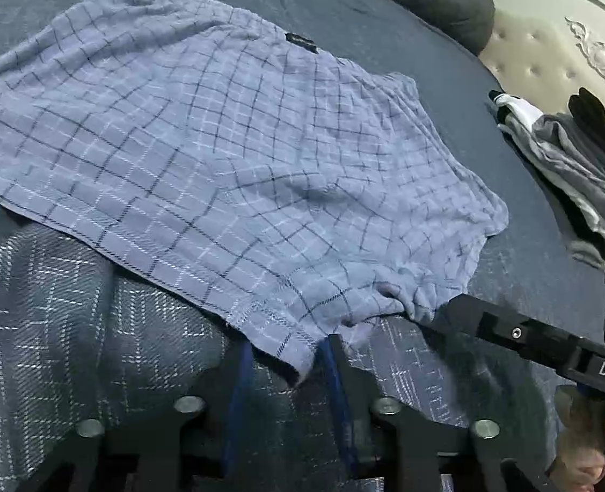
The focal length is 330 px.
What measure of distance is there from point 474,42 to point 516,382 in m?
1.12

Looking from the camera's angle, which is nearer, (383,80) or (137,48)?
(137,48)

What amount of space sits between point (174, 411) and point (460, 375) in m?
0.17

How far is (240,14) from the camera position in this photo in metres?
0.21

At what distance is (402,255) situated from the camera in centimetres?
19.8

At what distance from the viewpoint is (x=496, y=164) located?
1.482 ft

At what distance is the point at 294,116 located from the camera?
20.9cm

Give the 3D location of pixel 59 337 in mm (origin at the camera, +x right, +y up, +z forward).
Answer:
(-78, -29, 83)

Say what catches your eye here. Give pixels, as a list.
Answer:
- cream headboard (581, 49)

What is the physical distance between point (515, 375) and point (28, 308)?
301 millimetres

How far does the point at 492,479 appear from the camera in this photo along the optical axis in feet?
0.16

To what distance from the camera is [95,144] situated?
11.5 cm

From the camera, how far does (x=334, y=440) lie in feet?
0.38

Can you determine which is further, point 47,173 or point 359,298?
point 359,298

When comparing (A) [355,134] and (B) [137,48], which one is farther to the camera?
(A) [355,134]

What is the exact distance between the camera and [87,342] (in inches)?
3.46

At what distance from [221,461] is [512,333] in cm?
14.0

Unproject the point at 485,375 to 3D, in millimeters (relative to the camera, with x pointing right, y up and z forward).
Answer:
(124, -86, 187)
